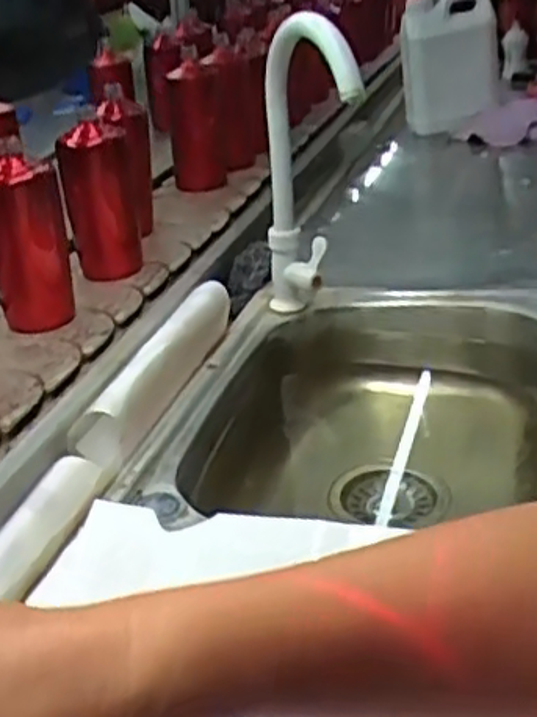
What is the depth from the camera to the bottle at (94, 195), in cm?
107.4
